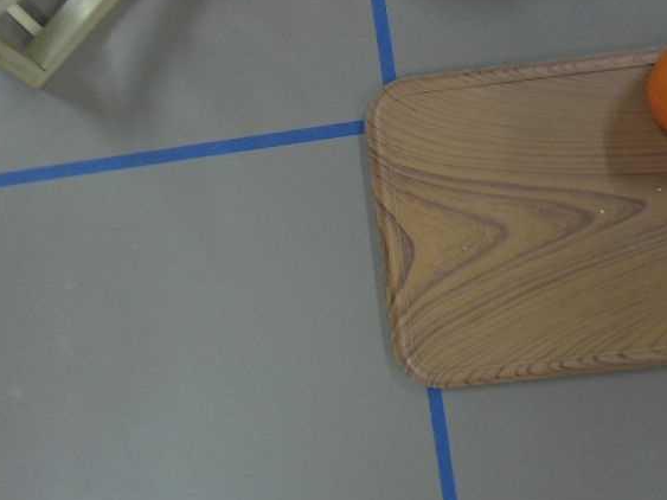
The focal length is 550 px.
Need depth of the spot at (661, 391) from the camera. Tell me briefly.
About 385 mm.
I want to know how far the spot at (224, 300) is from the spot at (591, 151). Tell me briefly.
Around 276 mm.
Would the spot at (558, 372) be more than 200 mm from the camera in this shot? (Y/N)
Y
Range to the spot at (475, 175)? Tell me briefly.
Roughly 381 mm from the viewpoint.
